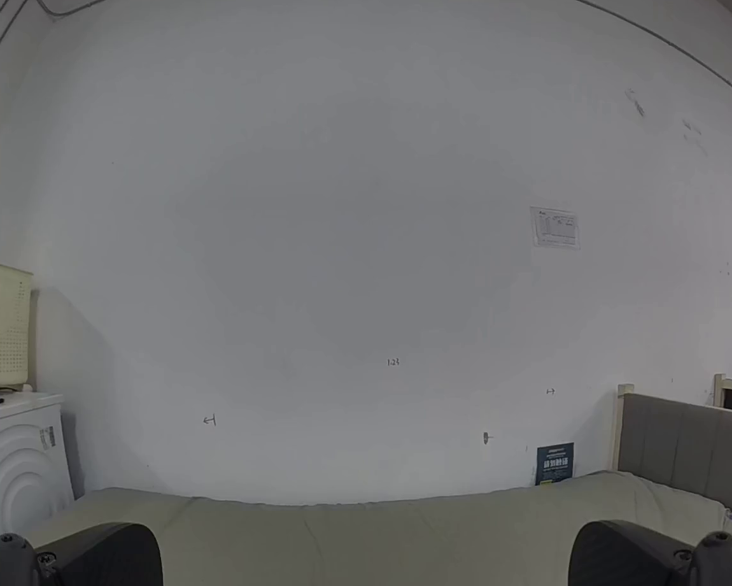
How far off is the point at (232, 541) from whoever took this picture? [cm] 75 centimeters from the camera.
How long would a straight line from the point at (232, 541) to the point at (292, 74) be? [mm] They're about 1645 millimeters apart.
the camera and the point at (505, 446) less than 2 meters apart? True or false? true
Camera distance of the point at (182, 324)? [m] It's about 1.16 meters away.
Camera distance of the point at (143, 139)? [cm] It's 125 centimeters away.
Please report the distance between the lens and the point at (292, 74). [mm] Estimated at 1319 millimeters.
